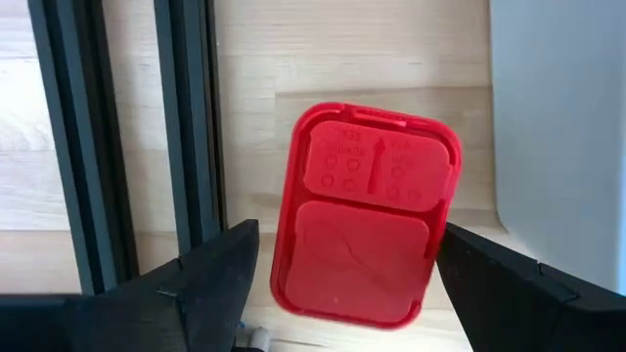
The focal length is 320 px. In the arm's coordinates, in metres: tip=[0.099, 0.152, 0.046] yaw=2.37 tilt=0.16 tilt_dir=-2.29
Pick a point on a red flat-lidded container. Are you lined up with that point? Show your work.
Red flat-lidded container: pixel (364, 214)
Where the gripper would land: (345, 234)
Gap right in the image ≈ 0.004 m
Gap up in the image ≈ 0.011 m
Image right, in the arm's axes = (cos(yaw), sin(yaw)) = (cos(2.37), sin(2.37)) = (-0.717, 0.697)
Image up, in the arm's axes = (-sin(yaw), cos(yaw)) = (-0.697, -0.717)
Move = gap right · image right + gap up · image up = 0.004 · (-0.717, 0.697) + 0.011 · (-0.697, -0.717) = (-0.011, -0.005) m
New position = tip + move = (0.099, 0.152) + (-0.011, -0.005) = (0.088, 0.147) m
Length of the move = √((-0.011)² + (-0.005)²) = 0.012 m
Lined up (within 0.02 m)? 0.012 < 0.02, so yes
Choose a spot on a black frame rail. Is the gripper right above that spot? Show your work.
Black frame rail: pixel (191, 127)
Where the gripper would land: (345, 234)
Gap right in the image ≈ -0.070 m
Gap up in the image ≈ 0.036 m
Image right, in the arm's axes = (cos(yaw), sin(yaw)) = (cos(2.37), sin(2.37)) = (-0.717, 0.697)
Image up, in the arm's axes = (-sin(yaw), cos(yaw)) = (-0.697, -0.717)
Move = gap right · image right + gap up · image up = -0.070 · (-0.717, 0.697) + 0.036 · (-0.697, -0.717) = (0.025, -0.075) m
New position = tip + move = (0.099, 0.152) + (0.025, -0.075) = (0.124, 0.077) m
Length of the move = √(0.025² + (-0.075)²) = 0.079 m
Lined up (within 0.02 m)? 0.079 ≥ 0.02, so no
